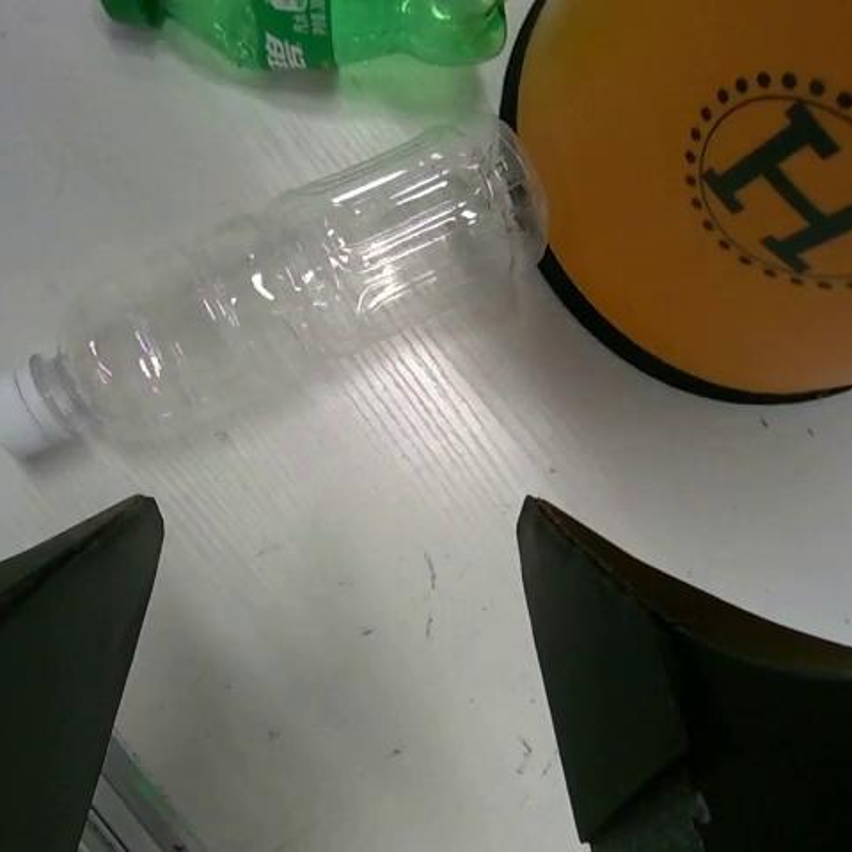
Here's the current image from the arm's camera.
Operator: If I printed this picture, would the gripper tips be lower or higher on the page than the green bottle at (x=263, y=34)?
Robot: Lower.
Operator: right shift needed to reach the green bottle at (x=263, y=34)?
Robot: No.
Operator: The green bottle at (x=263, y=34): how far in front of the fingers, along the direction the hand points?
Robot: 20.2 cm.
